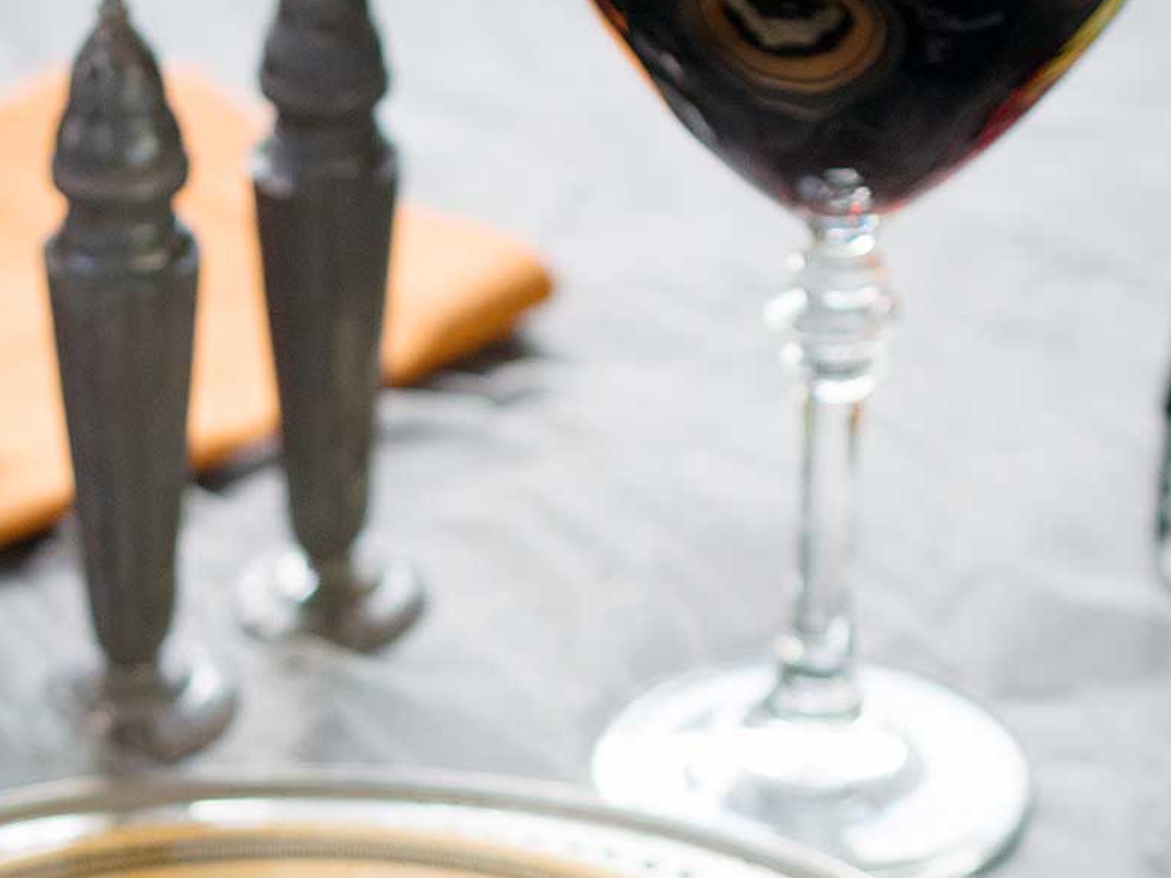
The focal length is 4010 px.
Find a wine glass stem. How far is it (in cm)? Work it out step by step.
Pixel: (830, 466)
Opposite edges: (812, 720), (842, 187)
Size in pixels = √((842 − 812)² + (720 − 187)²) = 534 px
Real size ≈ 10.8 cm
Depth = focal length × real size ÷ size in pixels = 4010 × 10.8 ÷ 534 = 81.1 cm
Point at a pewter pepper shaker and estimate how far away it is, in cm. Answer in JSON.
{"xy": [128, 386], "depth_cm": 81.2}
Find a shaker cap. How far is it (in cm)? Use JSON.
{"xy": [322, 33], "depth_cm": 84.3}
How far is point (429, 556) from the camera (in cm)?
95.5
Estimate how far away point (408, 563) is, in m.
0.95
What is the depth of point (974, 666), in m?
0.91
